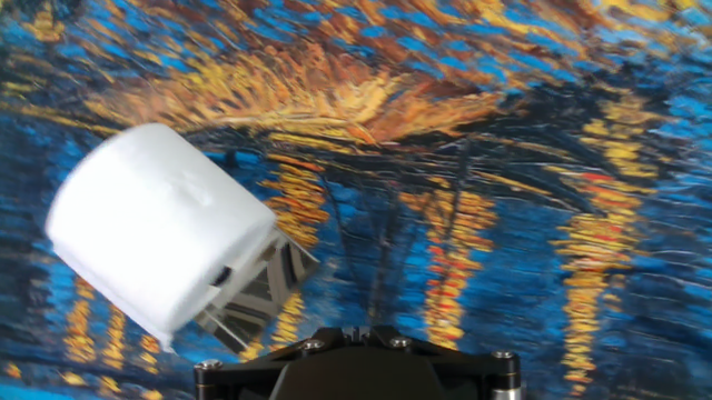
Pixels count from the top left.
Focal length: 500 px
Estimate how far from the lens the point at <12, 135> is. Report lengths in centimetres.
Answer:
44.7 centimetres
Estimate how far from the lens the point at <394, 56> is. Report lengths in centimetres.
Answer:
42.7 centimetres
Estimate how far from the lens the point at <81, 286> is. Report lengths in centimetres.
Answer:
44.4 centimetres
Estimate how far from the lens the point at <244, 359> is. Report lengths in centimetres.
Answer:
43.4 centimetres
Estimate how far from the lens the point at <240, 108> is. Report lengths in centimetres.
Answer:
43.6 centimetres
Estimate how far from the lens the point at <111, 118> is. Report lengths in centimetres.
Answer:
44.3 centimetres
